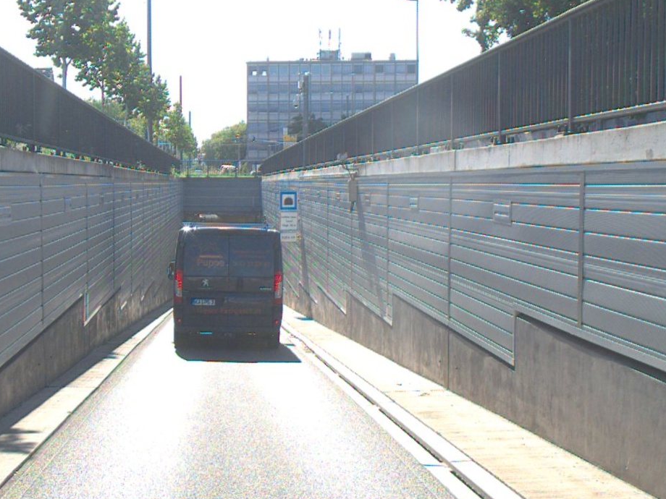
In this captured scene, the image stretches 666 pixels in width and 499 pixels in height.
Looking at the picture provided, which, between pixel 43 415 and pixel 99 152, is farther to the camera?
pixel 99 152

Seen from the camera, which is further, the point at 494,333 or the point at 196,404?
the point at 196,404

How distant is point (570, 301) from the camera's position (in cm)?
955

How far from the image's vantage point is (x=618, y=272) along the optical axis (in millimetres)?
8473

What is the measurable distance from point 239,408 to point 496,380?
2746 millimetres

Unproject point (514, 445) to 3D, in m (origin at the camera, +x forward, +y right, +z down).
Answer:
(9.98, 1.52, 1.57)

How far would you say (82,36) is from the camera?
1102 inches

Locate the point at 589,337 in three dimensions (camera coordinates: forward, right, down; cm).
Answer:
(904, 194, 63)

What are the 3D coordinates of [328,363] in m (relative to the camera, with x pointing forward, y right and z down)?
(18.95, -0.08, 1.76)

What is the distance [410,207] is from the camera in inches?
675

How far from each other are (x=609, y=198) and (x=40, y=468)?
4542 millimetres

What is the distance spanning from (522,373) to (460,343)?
2824mm

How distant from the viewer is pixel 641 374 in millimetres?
8034

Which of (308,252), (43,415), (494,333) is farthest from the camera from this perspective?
(308,252)

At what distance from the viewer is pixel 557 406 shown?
9908 mm

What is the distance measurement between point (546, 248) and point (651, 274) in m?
2.44

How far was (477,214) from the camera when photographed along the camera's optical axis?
1279 cm

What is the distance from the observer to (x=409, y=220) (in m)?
17.2

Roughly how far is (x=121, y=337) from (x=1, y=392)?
1373cm

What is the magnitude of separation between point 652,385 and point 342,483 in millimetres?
2211

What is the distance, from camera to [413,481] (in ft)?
27.7

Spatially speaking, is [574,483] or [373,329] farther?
[373,329]

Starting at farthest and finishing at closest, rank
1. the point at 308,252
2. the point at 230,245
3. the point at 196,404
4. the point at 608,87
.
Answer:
the point at 308,252 → the point at 230,245 → the point at 196,404 → the point at 608,87
